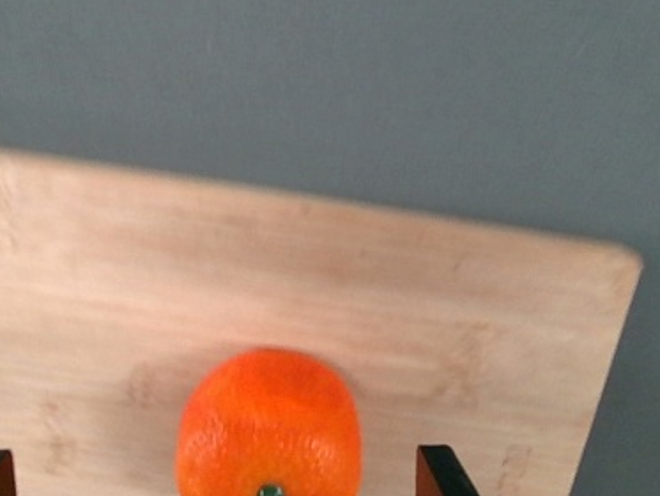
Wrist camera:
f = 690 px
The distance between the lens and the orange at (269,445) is 224 mm.
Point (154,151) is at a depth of 253 mm.
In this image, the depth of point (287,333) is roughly 266 mm.
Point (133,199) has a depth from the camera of 247 mm.
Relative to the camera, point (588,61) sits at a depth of 258 mm.
